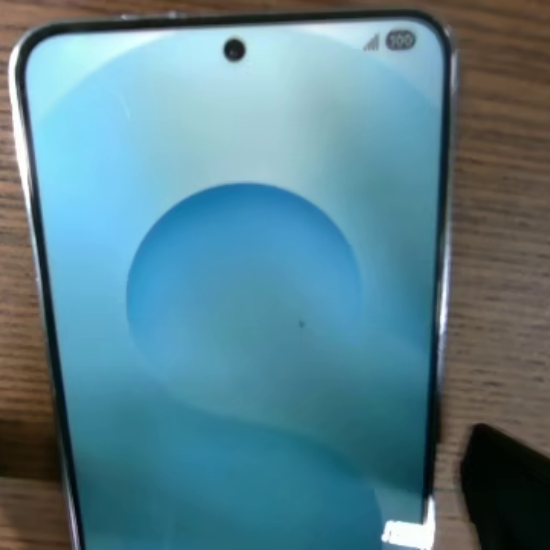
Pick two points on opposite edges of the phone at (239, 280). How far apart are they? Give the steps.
True size ≈ 7.3 cm
Edge pixels: (37, 280), (446, 280)
Apparent size = 446 - 37 = 409 px
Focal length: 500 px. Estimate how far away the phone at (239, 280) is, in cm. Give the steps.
Distance = focal length · true size / apparent size = 500 · 7.3 / 409 = 8.9 cm
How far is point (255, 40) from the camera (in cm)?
7.9
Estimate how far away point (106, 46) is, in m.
0.08
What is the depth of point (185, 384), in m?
0.09
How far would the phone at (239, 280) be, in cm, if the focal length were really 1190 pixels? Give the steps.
Distance = focal length · true size / apparent size = 1190 · 7.3 / 409 = 21.2 cm
